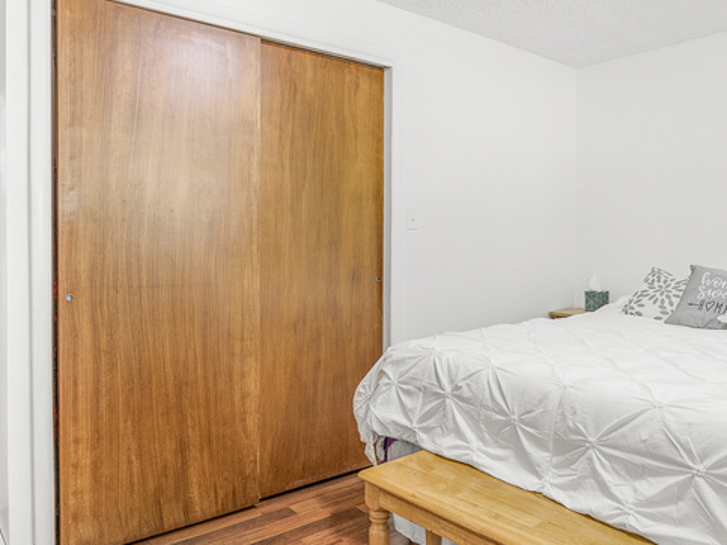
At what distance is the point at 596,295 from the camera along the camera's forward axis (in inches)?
159

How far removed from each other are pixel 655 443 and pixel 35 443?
2.10 m

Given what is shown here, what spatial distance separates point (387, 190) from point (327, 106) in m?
0.54

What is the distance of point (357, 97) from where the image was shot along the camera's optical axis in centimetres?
327

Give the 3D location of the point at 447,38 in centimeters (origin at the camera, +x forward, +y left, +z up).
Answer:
(364, -51, 135)

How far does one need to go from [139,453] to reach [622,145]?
3427 mm

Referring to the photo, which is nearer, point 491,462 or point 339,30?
point 491,462

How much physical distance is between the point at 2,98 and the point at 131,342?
98 centimetres

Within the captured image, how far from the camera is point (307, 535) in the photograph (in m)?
2.58

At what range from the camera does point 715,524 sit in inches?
56.7

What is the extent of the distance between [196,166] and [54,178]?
53cm

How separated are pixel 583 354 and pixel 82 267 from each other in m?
1.91

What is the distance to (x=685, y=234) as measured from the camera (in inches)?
147

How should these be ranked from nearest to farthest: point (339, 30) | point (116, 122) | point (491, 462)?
point (491, 462)
point (116, 122)
point (339, 30)

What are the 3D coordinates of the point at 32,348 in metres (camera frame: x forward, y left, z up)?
(2.36, 1.17, -0.28)

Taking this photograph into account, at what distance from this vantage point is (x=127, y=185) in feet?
8.32

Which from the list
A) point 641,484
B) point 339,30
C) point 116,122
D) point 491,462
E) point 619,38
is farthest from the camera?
point 619,38

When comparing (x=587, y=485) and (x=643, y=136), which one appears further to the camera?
(x=643, y=136)

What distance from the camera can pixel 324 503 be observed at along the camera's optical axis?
2900mm

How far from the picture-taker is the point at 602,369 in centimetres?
201

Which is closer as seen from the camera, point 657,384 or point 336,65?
point 657,384

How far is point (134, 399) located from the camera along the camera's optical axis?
8.39 ft

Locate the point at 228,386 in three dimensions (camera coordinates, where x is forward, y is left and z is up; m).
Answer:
(2.79, 0.58, -0.50)
